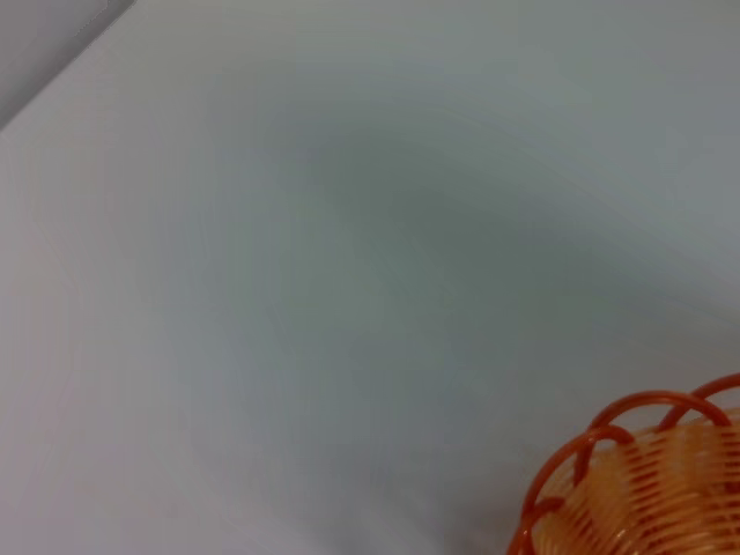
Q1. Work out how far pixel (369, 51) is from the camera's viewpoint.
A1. 31.6 centimeters from the camera.

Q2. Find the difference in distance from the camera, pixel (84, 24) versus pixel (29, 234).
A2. Close to 4.6 centimeters.

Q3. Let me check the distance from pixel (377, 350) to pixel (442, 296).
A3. Looks like 3.2 centimeters.

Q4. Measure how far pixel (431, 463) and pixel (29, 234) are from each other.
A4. Close to 18.6 centimeters.

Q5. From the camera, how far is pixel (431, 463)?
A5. Roughly 23.4 centimeters.

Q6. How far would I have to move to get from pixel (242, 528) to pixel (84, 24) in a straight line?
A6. I get 24.5 centimeters.

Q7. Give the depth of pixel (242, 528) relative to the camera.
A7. Estimated at 23.1 centimeters.

